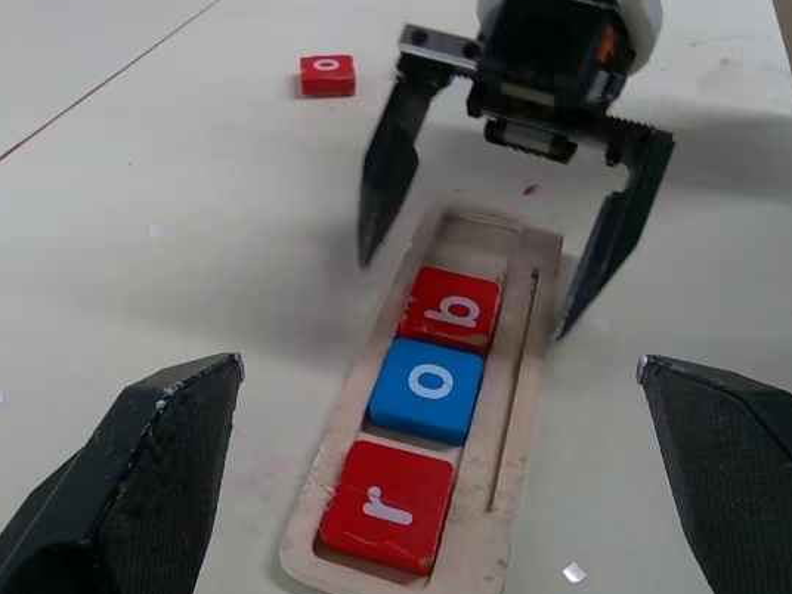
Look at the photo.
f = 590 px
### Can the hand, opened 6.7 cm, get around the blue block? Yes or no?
Yes.

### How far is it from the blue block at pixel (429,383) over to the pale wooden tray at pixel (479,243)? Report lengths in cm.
About 8.2 cm.

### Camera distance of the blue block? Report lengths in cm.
About 18.7 cm.

